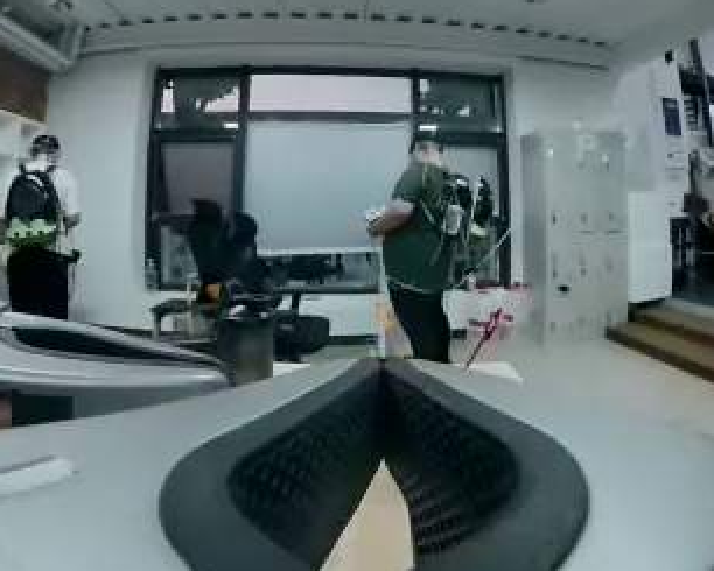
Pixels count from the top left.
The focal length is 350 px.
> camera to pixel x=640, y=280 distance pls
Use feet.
9.0 feet
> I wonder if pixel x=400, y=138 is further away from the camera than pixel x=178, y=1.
yes
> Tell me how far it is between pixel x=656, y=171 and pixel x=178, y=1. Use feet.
16.8 feet
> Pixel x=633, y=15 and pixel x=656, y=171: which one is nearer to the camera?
pixel x=633, y=15
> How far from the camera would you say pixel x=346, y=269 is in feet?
11.3 feet
